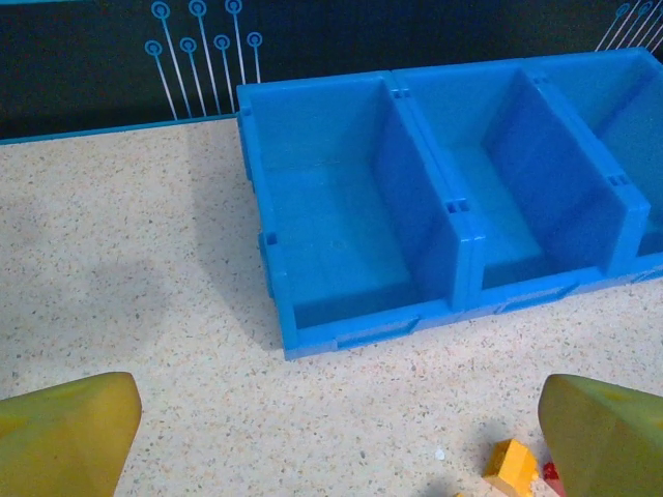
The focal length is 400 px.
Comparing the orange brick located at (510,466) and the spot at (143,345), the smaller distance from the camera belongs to the orange brick located at (510,466).
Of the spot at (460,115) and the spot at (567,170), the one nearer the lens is the spot at (567,170).
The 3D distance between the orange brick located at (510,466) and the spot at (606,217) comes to 22.2 centimetres.
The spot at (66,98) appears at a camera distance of 45.9 centimetres.
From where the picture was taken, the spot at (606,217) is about 34.7 centimetres away.
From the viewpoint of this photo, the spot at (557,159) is 39.1 centimetres away.
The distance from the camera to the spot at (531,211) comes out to 43.8 centimetres.
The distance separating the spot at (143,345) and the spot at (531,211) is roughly 41.4 centimetres.
